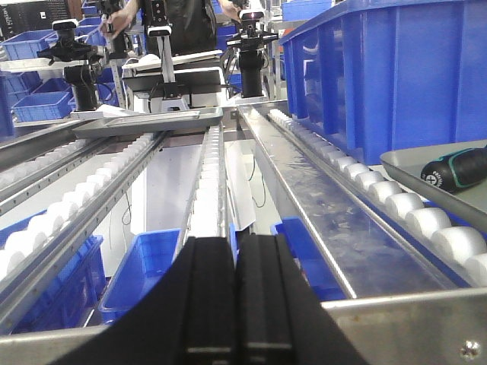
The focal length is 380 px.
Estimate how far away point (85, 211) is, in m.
0.41
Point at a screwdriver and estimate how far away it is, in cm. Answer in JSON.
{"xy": [459, 170], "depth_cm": 28.2}
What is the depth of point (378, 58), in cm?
37.0
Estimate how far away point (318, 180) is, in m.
0.35
